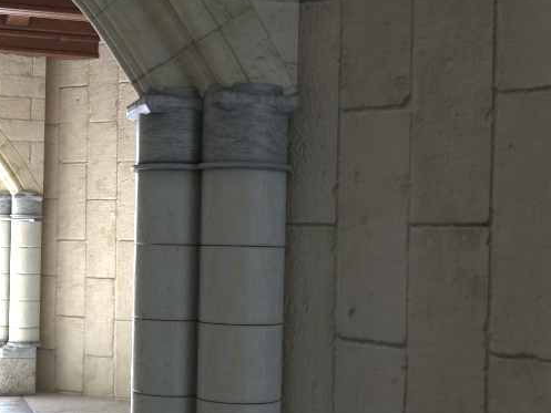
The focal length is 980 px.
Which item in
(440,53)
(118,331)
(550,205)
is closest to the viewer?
(550,205)

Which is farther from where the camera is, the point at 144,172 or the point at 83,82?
the point at 83,82

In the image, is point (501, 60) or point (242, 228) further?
point (242, 228)

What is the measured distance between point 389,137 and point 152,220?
0.75m

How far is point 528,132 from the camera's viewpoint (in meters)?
2.56

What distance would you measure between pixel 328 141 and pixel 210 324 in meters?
0.65

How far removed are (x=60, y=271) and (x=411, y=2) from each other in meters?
6.27

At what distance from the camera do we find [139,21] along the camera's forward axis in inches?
117

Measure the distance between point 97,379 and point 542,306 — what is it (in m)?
6.35

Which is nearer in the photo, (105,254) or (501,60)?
(501,60)

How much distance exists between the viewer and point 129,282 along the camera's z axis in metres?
8.25

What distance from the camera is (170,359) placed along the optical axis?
2.95m

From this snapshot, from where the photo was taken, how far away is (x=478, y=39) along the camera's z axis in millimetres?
2673

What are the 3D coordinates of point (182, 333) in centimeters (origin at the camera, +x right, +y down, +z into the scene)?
(-28, 39, 296)

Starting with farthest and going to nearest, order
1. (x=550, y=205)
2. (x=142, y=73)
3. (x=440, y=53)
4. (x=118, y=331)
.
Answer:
(x=118, y=331) > (x=142, y=73) > (x=440, y=53) > (x=550, y=205)

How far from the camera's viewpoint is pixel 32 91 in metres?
8.41

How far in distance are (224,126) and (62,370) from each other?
607 cm

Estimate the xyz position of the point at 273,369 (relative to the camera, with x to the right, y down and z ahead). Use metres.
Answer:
(-0.01, 0.48, 2.91)

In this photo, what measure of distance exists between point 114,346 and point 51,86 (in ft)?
7.80

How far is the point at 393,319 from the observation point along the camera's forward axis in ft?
9.16

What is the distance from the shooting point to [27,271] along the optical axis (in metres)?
8.29

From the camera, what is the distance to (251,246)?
306cm

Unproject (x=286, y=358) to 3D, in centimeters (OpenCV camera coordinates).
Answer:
(3, 47, 304)
